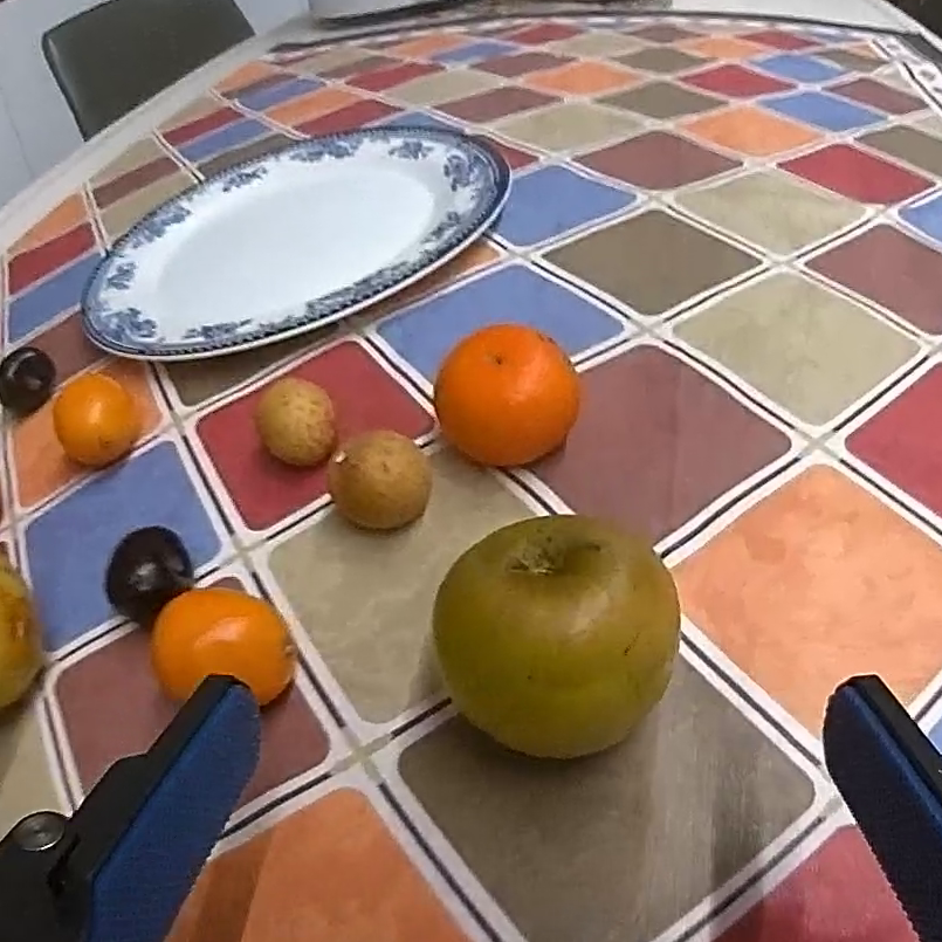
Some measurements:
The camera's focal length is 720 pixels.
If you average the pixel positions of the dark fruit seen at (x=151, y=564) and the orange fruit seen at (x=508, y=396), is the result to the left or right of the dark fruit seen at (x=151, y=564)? right
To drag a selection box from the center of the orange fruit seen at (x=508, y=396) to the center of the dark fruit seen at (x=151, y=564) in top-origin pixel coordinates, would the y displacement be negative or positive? positive
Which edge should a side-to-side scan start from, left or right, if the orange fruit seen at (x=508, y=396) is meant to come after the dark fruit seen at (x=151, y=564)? left
